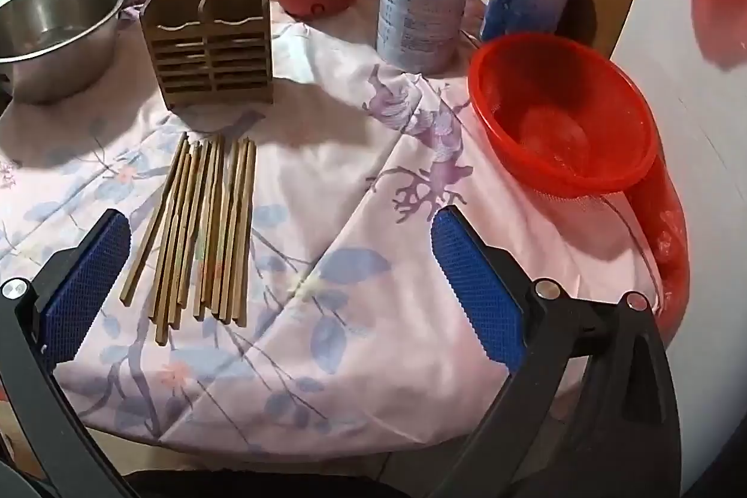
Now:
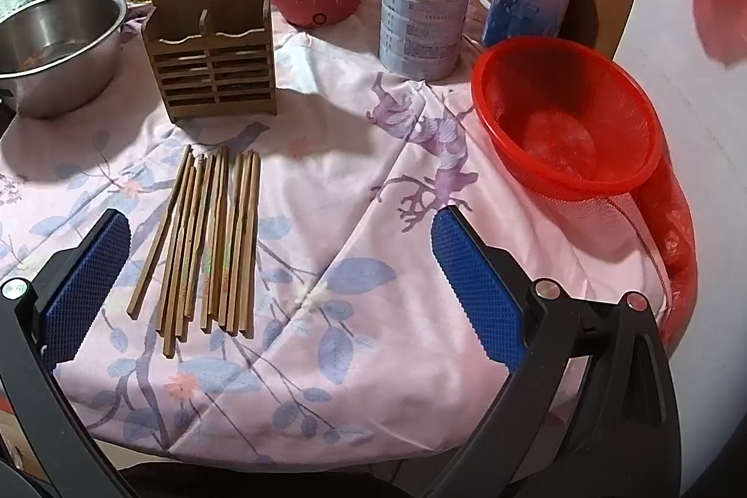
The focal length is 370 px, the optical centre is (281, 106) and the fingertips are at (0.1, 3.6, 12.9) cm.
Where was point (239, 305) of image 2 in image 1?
[233, 293]
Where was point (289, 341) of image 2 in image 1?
[282, 330]
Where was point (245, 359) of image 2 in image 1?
[237, 348]
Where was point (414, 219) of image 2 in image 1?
[408, 210]
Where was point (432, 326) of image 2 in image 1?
[426, 317]
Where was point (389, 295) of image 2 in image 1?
[383, 285]
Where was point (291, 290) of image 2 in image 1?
[285, 279]
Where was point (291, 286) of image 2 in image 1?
[285, 275]
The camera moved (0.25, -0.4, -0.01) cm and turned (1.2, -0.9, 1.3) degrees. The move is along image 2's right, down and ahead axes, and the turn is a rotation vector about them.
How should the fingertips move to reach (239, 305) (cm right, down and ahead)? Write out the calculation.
Match in image 1: (233, 293)
Lens distortion: too large to triangulate
Depth by eye ≈ 28.2 cm
Right of the camera ≈ -3.6 cm
Down from the camera ≈ 17.0 cm
From the fingertips = (right, down, depth) − fingertips = (-3.6, 17.0, 28.2) − (0.1, 3.6, 12.9) = (-3.7, 13.4, 15.3) cm
Is that point where the fingertips would close? no
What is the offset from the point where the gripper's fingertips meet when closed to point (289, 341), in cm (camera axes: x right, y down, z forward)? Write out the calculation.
Match in image 1: (282, 330)
Lens distortion: too large to triangulate
Depth by eye ≈ 25.4 cm
Right of the camera ≈ 0.6 cm
Down from the camera ≈ 18.9 cm
From the fingertips = (right, down, depth) − fingertips = (0.6, 18.9, 25.4) − (0.1, 3.6, 12.9) = (0.5, 15.3, 12.5) cm
Is that point where the fingertips would close? no
